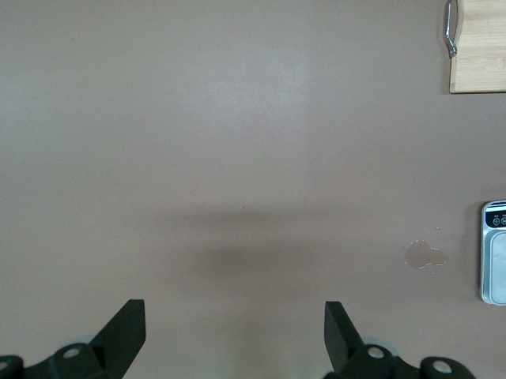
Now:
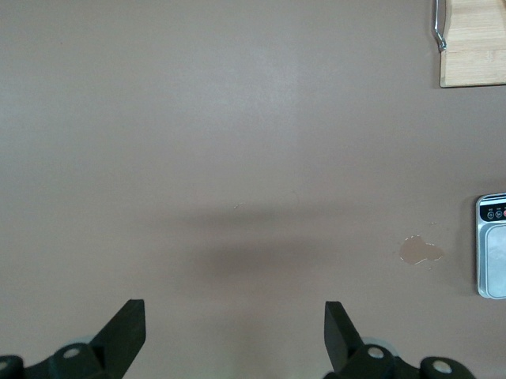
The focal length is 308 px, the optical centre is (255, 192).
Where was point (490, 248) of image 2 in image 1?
[495, 254]
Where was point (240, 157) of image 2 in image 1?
[248, 157]
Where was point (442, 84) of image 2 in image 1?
[451, 89]
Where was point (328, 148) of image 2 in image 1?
[336, 150]
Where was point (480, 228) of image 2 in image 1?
[485, 234]
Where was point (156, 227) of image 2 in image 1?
[162, 224]
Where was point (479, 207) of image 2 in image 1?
[485, 213]
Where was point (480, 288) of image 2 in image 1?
[483, 294]
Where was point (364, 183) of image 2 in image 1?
[371, 186]
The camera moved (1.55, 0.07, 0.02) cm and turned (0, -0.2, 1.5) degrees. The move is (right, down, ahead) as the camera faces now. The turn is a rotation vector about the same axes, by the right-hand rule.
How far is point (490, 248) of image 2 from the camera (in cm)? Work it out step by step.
In image 1: (495, 254)
Lens distortion: small
With the camera's turn undone = (495, 254) rotated by (0, 0.2, -1.5) degrees = (498, 248)
Parallax in x = 498 - 490 = 8 px, too small to triangulate
Estimated depth ≈ 55.5 cm
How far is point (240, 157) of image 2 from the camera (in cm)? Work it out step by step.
In image 1: (248, 157)
Lens distortion: small
With the camera's turn undone = (248, 157) rotated by (0, 0.2, -1.5) degrees = (248, 157)
Parallax in x = 248 - 240 = 8 px, too small to triangulate
Estimated depth ≈ 56.8 cm
